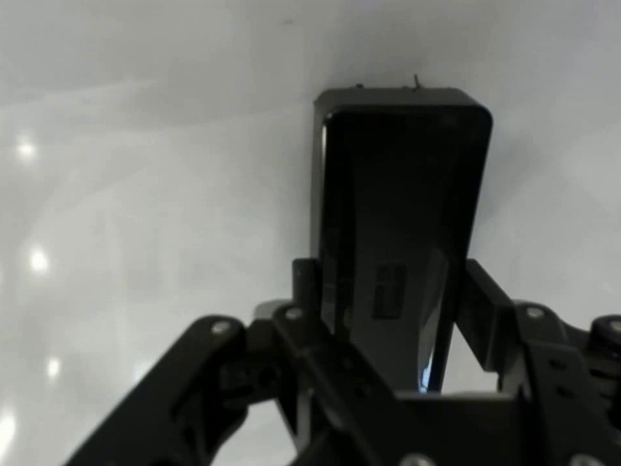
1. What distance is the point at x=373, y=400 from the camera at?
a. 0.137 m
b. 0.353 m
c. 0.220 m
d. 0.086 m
d
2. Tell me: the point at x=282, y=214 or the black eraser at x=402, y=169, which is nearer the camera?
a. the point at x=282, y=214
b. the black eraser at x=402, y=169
b
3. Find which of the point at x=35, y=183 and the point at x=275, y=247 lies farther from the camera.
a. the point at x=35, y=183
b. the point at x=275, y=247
b
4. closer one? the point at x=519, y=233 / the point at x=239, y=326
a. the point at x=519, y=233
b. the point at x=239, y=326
b
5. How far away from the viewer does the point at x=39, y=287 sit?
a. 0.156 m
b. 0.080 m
a
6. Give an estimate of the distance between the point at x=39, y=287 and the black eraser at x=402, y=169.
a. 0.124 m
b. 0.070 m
a
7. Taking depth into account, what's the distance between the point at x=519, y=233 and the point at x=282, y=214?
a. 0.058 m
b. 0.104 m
b
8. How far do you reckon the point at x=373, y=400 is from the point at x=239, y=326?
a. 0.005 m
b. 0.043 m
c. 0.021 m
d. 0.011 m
b
